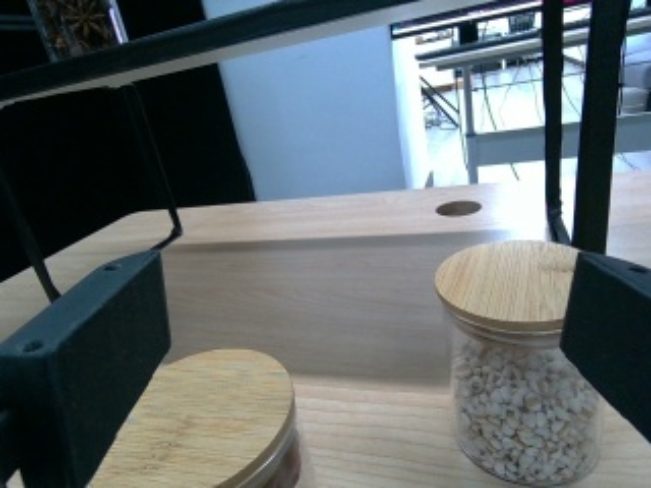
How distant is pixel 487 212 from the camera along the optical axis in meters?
0.505

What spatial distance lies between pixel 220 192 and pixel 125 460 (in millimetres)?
1736

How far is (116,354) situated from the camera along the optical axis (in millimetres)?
75

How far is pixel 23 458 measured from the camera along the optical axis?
0.199 feet

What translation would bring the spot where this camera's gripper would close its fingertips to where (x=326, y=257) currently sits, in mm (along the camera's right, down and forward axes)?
(-7, 5, 361)

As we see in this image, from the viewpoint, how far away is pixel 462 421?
20.0 cm

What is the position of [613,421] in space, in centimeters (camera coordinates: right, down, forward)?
(14.0, 8.6, 21.3)

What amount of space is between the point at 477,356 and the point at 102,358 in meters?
0.143

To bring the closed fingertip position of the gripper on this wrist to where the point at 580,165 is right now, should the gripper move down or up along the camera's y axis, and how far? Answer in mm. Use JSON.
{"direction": "up", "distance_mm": 48}

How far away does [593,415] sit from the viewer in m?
0.178

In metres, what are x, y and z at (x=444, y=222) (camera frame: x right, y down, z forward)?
(0.135, -0.024, 0.503)

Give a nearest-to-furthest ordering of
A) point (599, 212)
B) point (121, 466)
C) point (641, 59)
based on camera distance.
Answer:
1. point (121, 466)
2. point (599, 212)
3. point (641, 59)

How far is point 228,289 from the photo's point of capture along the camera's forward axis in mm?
441

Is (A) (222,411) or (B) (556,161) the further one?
(B) (556,161)

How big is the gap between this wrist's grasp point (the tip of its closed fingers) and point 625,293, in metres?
0.056

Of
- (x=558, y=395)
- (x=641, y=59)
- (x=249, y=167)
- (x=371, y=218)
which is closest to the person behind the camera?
(x=558, y=395)

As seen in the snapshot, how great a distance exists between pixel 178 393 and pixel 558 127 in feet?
1.263

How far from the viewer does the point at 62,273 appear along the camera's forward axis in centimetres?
55.2

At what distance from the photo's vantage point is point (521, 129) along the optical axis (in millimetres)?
1832

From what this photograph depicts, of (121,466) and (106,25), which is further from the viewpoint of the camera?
(106,25)

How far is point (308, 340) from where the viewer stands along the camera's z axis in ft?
1.099

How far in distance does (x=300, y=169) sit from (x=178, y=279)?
1650 millimetres

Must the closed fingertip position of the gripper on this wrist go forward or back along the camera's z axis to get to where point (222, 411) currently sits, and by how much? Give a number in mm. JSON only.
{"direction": "forward", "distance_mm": 26}

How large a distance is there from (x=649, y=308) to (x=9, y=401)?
9.9 centimetres

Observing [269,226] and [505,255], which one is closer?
[505,255]

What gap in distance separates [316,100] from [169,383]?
6.361 ft

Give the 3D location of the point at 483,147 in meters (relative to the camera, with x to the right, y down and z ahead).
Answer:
(0.679, -0.416, 1.907)
